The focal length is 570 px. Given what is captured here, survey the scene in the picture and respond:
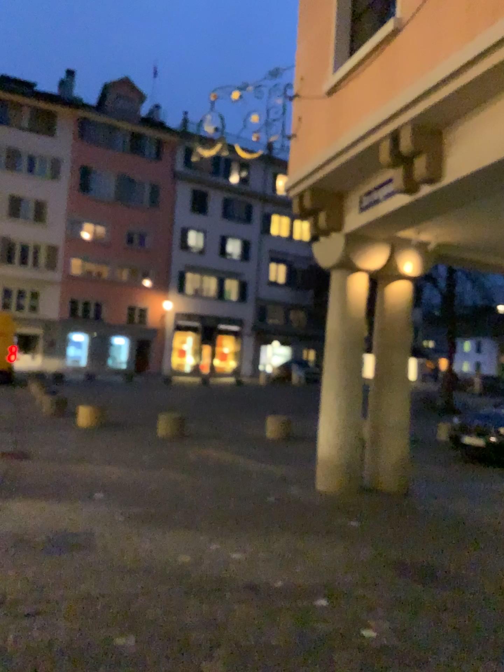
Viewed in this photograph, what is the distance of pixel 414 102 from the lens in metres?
4.53

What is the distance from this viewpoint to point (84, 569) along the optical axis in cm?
359

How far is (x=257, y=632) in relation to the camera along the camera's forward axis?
9.49 feet

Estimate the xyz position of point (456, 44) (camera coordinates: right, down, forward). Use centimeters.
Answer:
(149, -206, 412)

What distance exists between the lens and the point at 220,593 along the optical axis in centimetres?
334

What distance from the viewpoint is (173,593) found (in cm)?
329

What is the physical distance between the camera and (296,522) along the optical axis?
4.89 metres

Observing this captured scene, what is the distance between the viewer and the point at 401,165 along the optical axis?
4984 millimetres

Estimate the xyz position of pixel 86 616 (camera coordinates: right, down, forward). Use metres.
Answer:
(-0.85, 1.49, 2.93)

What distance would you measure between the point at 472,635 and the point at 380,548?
52.1 inches

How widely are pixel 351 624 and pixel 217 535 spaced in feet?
5.40

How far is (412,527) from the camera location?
16.1 feet

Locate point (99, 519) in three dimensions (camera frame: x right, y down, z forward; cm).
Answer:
(-127, 161, 477)

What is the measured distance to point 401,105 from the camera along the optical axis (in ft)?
15.5
